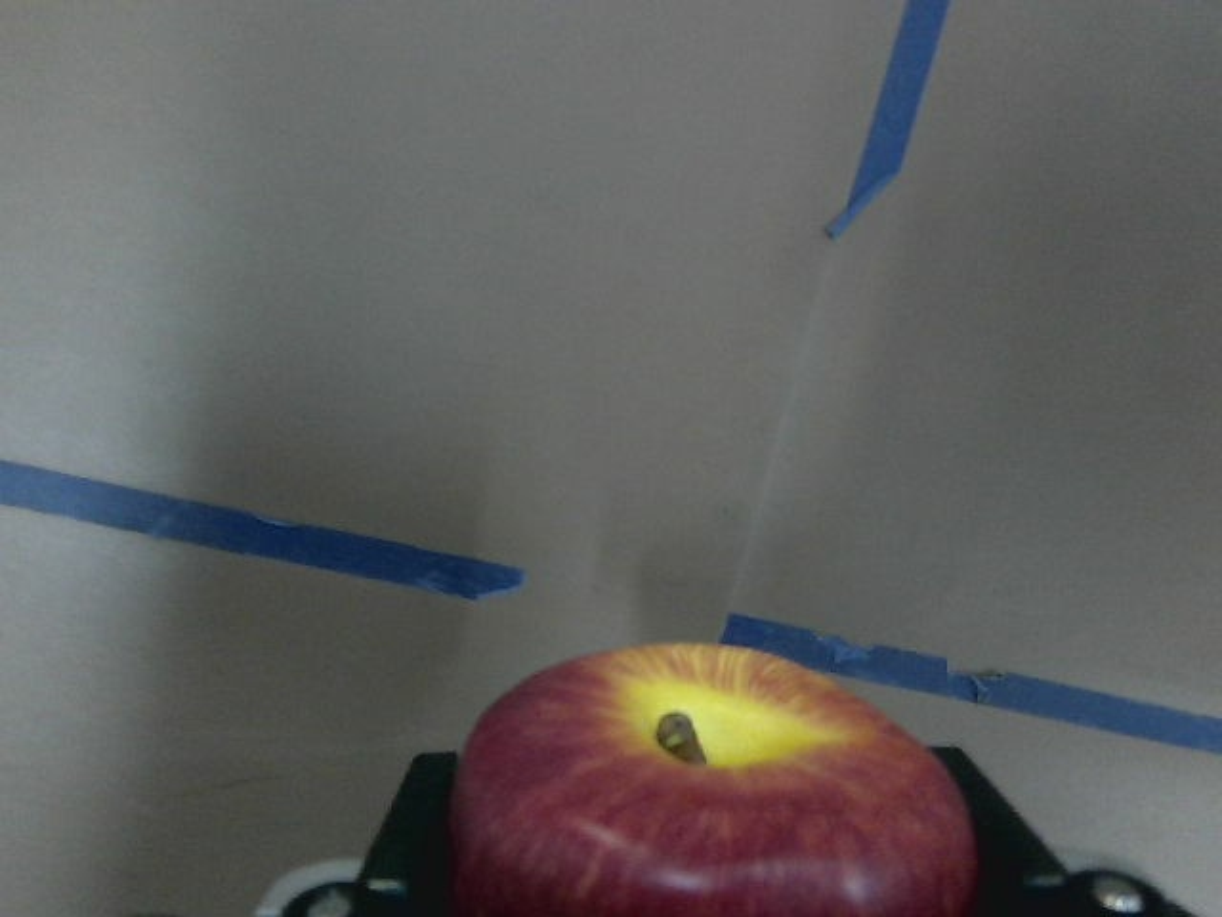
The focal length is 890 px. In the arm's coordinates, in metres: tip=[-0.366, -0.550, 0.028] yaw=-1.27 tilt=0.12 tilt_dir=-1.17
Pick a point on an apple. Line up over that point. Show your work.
Apple: at (659, 778)
Spot straight below the gripper: (650, 695)
Gap right in the picture ≈ -0.009 m
Gap up in the picture ≈ 0.015 m, after correcting for the viewing angle (in raw pixels, the point is below the landing spot)
Picture right, in the arm's axes = (cos(yaw), sin(yaw)) = (cos(-1.27), sin(-1.27)) = (0.296, -0.955)
Picture up, in the arm's axes = (-sin(yaw), cos(yaw)) = (0.955, 0.296)
Move = gap right · picture right + gap up · picture up = -0.009 · (0.296, -0.955) + 0.015 · (0.955, 0.296) = (0.012, 0.013) m
Goal = tip + move = (-0.366, -0.550) + (0.012, 0.013) = (-0.354, -0.537) m
Length of the move = √(0.012² + 0.013²) = 0.018 m
Lined up before the move (within 0.02 m)? 0.018 < 0.02, so yes
